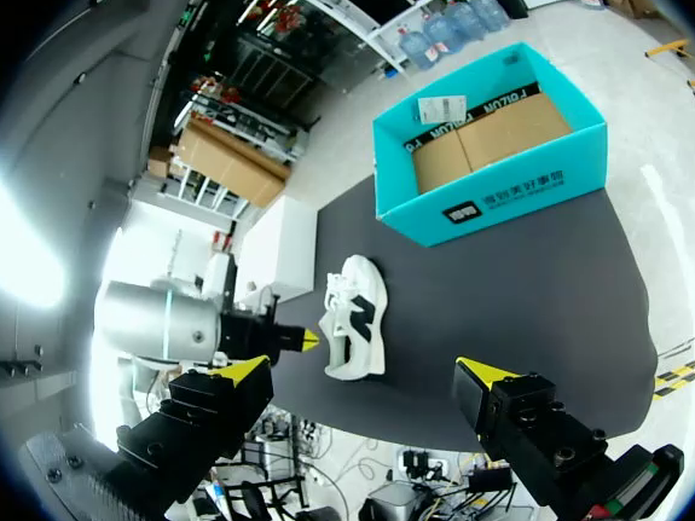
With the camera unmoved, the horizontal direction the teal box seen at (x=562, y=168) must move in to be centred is left.
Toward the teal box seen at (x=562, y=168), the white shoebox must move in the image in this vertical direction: up.
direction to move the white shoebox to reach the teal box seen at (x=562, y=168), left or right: right
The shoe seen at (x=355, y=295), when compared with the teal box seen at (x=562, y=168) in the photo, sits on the left.
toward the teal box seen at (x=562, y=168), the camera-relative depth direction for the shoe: closer
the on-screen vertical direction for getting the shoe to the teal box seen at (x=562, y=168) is up
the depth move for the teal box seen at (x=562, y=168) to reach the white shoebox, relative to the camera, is farther
